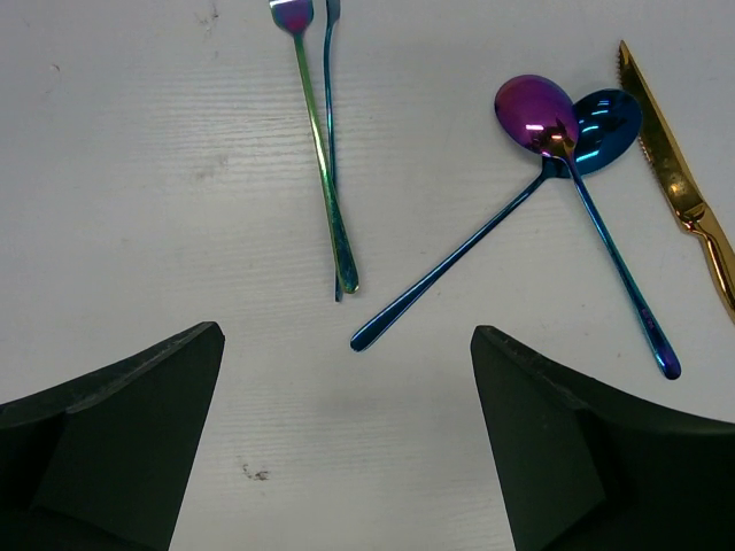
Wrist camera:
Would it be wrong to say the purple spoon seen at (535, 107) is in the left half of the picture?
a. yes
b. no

a

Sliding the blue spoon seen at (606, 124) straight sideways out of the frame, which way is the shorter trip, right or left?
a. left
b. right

b

